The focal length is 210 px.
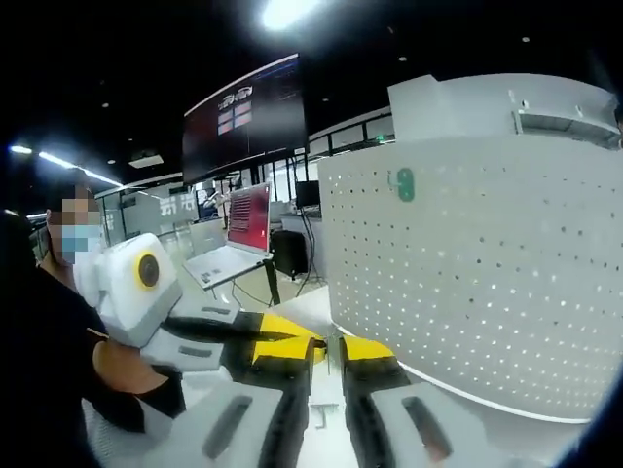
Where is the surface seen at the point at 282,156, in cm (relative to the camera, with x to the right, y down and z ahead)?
(-11.8, -24.0, 55.2)

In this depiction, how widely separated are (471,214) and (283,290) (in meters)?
2.31

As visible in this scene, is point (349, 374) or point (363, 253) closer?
point (349, 374)

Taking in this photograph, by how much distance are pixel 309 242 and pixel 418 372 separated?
237.9 cm

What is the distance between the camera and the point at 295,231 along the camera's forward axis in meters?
2.79

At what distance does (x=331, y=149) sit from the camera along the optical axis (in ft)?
14.49

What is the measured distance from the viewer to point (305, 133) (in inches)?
19.83

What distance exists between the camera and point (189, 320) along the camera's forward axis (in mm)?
125

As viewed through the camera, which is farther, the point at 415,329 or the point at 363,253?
the point at 363,253

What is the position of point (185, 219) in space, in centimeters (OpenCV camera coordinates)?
(-380.0, -54.3, 472.6)

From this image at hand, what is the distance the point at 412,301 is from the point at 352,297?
0.443ft

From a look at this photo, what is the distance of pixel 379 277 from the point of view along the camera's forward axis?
12.69 inches

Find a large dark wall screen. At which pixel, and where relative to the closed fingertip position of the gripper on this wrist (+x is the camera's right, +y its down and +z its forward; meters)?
(244, 117), offset (-0.267, -0.452, 0.421)

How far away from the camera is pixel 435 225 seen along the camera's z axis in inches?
8.94

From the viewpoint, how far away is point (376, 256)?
0.32m

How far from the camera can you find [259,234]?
2.246 feet

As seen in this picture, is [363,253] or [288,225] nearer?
[363,253]

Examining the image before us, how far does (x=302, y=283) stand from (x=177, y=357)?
2.46 meters
